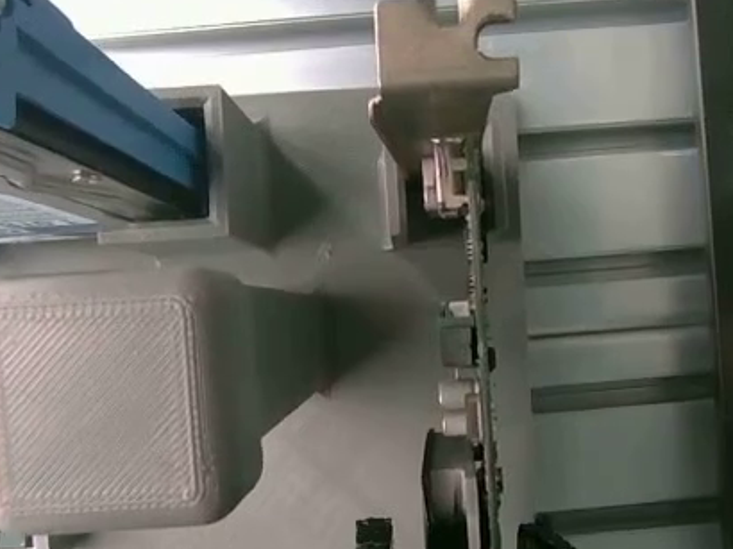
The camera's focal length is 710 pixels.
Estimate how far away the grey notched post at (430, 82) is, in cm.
9.6
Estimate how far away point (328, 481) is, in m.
0.216
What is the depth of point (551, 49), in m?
0.220
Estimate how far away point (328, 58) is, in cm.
21.9
